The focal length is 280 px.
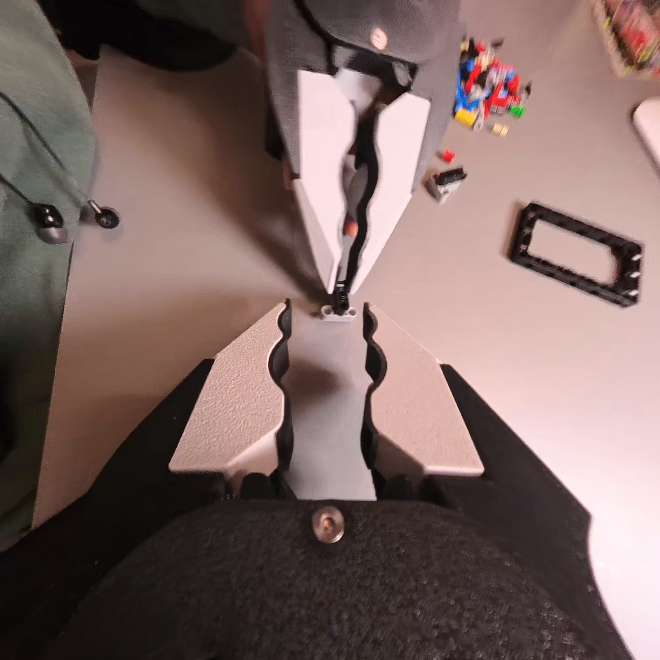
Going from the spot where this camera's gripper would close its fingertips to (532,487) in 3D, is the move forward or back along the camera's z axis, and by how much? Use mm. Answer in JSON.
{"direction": "back", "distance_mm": 94}

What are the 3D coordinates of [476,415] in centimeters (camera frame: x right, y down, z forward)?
(4.0, 2.3, 7.5)

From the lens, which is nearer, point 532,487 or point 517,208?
point 532,487

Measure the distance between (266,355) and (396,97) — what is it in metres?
0.14

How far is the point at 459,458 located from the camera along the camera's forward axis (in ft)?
0.21

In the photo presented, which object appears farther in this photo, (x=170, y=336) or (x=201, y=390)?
(x=170, y=336)

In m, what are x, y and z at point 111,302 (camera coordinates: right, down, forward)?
(-0.139, -0.018, 0.176)

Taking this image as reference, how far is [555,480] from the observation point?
0.198ft

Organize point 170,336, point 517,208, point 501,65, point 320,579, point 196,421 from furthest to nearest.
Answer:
point 501,65 > point 517,208 > point 170,336 > point 196,421 > point 320,579

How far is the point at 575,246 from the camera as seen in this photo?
0.697 feet

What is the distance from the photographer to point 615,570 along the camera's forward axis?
14.8cm

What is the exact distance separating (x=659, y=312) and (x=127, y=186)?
0.40 m

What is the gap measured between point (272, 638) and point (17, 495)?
208 millimetres

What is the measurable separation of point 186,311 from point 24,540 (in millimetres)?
128

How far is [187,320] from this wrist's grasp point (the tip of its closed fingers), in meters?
0.09

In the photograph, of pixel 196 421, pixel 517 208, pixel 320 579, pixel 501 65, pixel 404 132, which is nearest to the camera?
pixel 320 579

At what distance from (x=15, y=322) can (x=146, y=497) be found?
16.5cm

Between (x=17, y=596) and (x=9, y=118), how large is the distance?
0.23 meters

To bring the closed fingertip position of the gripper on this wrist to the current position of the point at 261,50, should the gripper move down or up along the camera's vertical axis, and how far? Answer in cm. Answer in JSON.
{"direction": "up", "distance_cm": 12.6}

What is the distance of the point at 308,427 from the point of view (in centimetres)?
16.1

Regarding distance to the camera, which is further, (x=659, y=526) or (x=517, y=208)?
(x=517, y=208)

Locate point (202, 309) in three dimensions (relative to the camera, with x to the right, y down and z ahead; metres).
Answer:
(-0.082, -0.013, 0.178)

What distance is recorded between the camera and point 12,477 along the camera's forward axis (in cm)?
15.2

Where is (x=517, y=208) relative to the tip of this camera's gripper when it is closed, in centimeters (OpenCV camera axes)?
(14.9, -8.2, 6.8)

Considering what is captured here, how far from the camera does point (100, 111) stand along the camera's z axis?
224 mm

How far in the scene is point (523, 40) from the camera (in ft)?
0.95

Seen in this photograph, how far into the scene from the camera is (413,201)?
21.6 centimetres
